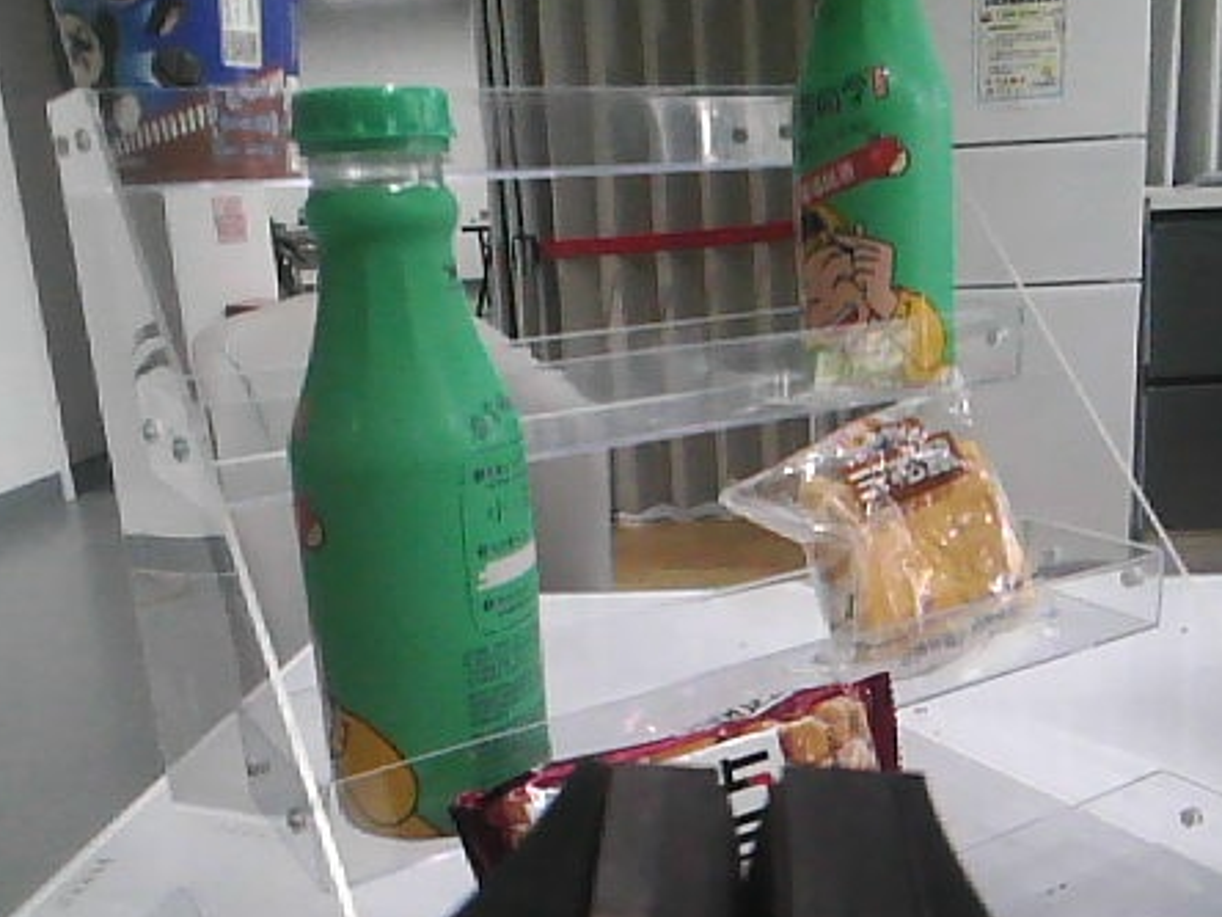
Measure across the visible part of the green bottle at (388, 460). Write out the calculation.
Actual span ≈ 6.3 cm
Endpoints: (294, 472), (523, 445)
Span in pixels = √((523 − 294)² + (472 − 445)²) = 231 px
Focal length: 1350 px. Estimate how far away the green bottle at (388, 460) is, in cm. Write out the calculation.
Depth = focal length × actual span ÷ span in pixels = 1350 × 6.3 ÷ 231 = 36.8 cm
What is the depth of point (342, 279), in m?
0.362
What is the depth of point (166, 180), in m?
0.462
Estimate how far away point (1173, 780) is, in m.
0.632
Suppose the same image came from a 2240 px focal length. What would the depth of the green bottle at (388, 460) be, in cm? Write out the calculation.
Depth = focal length × actual span ÷ span in pixels = 2240 × 6.3 ÷ 231 = 61.1 cm
